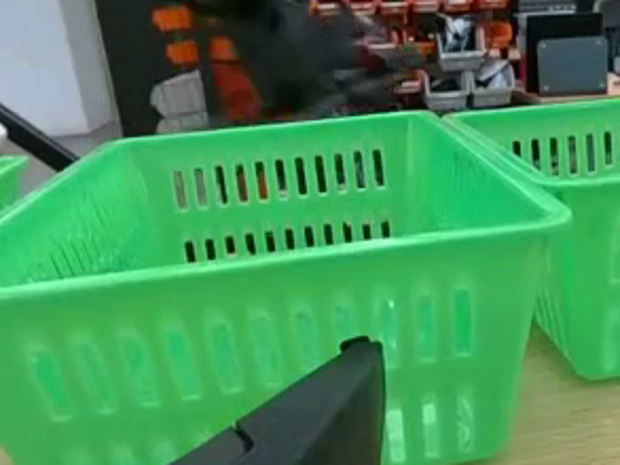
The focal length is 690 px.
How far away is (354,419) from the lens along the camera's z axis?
85mm

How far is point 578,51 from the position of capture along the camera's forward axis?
2.405 metres

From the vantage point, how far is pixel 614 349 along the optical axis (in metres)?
0.233

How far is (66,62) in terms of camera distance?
488.6 centimetres

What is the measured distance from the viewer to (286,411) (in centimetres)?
8.1

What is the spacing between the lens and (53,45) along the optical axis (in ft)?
15.964
